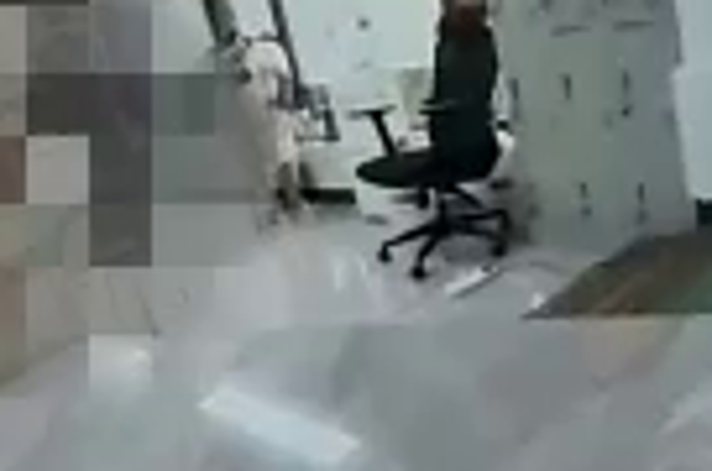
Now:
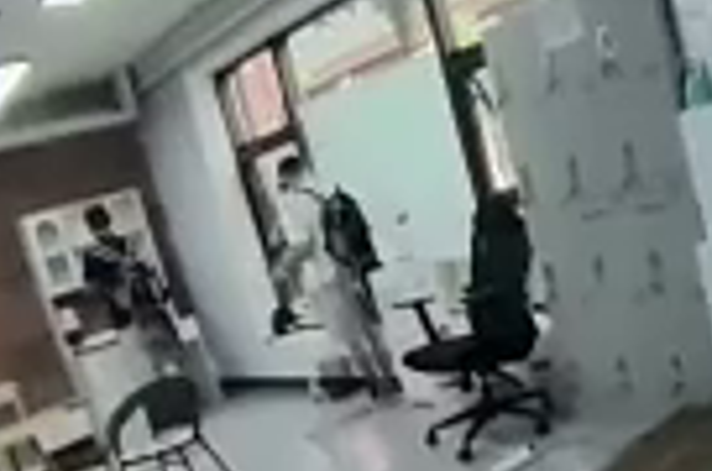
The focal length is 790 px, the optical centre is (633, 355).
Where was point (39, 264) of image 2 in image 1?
out of view
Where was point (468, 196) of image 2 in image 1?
[434, 4]
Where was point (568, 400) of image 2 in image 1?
[526, 222]
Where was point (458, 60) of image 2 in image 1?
out of view
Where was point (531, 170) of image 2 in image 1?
out of view
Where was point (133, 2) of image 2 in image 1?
out of view
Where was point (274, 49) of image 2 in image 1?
out of view
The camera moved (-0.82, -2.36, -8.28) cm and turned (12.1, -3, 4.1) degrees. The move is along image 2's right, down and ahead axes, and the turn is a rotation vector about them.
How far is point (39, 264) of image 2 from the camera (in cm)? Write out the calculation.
Match in image 1: out of view, so can't triangulate
Estimated depth ~ 466.8 cm
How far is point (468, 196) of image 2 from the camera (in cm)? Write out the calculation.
Match in image 1: (434, 4)
Lens distortion: too large to triangulate
Estimated depth ~ 457.7 cm
